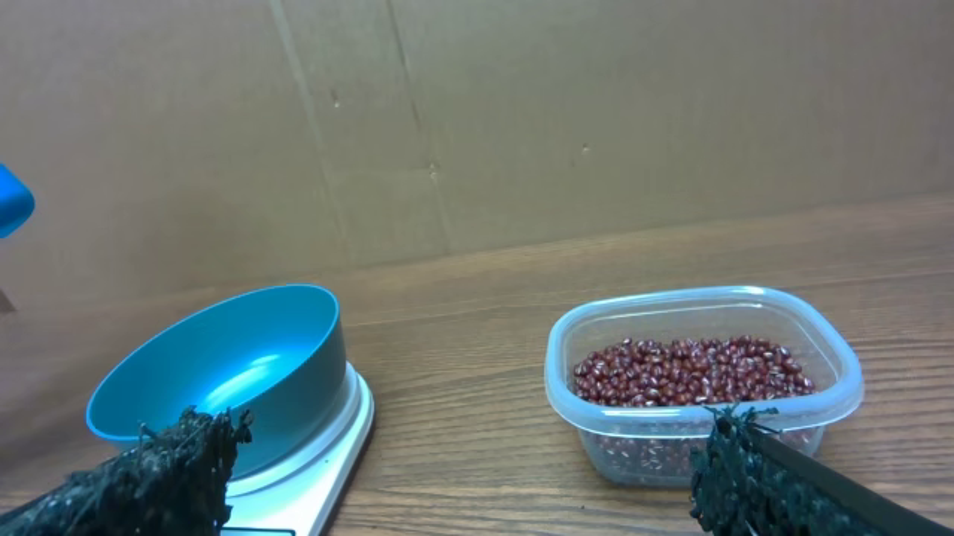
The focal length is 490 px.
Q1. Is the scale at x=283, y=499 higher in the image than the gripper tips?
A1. No.

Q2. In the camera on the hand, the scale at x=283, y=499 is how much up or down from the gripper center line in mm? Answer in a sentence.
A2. On the wrist cam picture, the scale at x=283, y=499 is away from where the fingers aim, vertically, by 190 mm down.

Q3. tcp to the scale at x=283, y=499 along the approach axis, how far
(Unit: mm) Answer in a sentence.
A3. Moving straight along its axis, the tool tip reaches the level of the scale at x=283, y=499 after 142 mm.

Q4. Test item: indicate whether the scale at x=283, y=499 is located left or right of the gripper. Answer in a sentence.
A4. From the hand's current position, the scale at x=283, y=499 is to the left.

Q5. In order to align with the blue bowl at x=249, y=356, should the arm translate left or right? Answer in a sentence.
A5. To grasp the blue bowl at x=249, y=356, the jaws have to slide left.

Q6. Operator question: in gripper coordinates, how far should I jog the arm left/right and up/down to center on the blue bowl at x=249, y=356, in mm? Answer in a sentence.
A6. Aligning the claw with the blue bowl at x=249, y=356 in gripper coordinates takes 192 mm left and 170 mm down.

